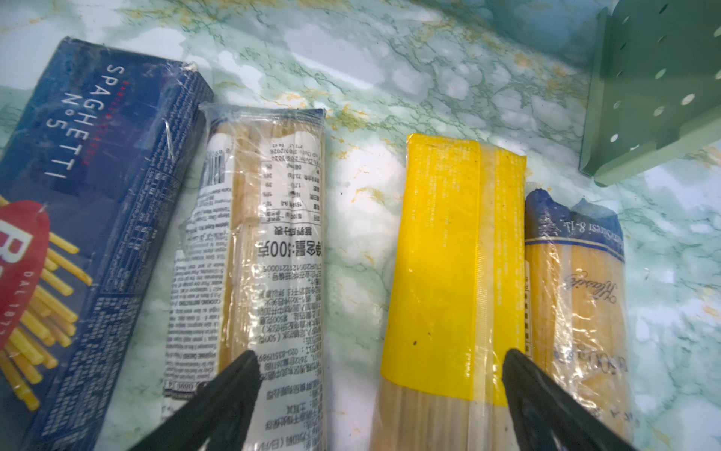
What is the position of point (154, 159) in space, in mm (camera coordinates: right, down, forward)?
(-127, -31, 141)

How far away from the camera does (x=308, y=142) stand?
153mm

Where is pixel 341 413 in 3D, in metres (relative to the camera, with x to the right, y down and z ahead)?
(-0.022, 0.106, 0.145)

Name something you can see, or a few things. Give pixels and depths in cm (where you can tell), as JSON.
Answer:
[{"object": "white printed label", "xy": [265, 254], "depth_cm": 12.9}, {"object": "yellow-topped clear bag", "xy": [456, 273]}]

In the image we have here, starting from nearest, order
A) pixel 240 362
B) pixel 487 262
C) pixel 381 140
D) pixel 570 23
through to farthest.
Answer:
pixel 240 362 < pixel 487 262 < pixel 381 140 < pixel 570 23

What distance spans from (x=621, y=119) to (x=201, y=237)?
0.294m

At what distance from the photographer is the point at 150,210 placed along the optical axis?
0.140 m

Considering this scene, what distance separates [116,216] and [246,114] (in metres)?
0.082

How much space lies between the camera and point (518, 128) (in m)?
0.204

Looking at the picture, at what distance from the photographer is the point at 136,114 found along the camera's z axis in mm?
140

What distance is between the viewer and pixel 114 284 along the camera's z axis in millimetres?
128

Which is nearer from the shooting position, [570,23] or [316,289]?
[316,289]

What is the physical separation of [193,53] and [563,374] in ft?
1.026

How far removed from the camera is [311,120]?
15.6 cm

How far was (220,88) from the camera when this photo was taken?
0.186 m

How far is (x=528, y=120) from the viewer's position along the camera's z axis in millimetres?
207

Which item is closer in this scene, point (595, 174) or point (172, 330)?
point (172, 330)

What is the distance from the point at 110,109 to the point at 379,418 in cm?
21.2
